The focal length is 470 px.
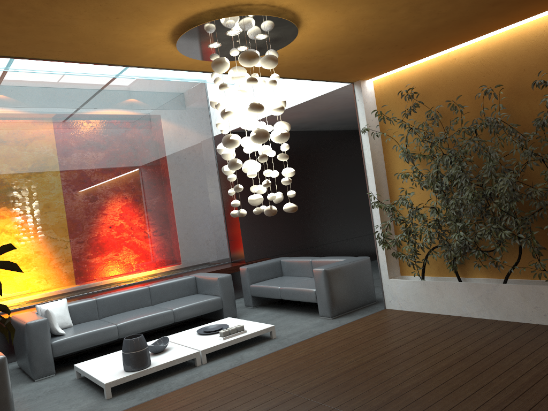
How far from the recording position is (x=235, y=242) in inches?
346

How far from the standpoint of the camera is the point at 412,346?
4590 millimetres

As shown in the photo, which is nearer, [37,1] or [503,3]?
[37,1]

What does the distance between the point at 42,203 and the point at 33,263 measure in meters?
0.89

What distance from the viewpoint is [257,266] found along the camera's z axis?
7.55 m

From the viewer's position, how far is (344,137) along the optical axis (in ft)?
34.5

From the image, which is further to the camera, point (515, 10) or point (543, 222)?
point (543, 222)

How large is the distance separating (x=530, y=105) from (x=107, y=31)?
4.04 meters

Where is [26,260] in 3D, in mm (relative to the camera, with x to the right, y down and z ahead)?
(-3576, 792, 6856)

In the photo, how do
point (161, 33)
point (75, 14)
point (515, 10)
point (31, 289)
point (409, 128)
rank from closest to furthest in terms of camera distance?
point (75, 14)
point (161, 33)
point (515, 10)
point (409, 128)
point (31, 289)

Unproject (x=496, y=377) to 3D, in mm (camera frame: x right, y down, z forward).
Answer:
(1696, 1312, 3620)

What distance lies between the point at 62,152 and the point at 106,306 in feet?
8.38

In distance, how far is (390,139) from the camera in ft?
20.2

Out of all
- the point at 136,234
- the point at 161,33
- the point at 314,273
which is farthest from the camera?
the point at 136,234

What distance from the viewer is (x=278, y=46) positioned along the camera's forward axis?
4186 millimetres

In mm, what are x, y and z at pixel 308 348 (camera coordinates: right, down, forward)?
(364, 1504, 5004)

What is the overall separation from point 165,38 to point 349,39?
5.65 ft

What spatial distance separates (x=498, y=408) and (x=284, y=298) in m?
3.86

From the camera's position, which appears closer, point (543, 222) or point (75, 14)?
point (75, 14)

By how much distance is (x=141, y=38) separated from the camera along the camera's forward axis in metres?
3.74

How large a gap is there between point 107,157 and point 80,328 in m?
3.00

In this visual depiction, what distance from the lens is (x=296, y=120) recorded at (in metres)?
8.40

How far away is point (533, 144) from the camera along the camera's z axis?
189 inches
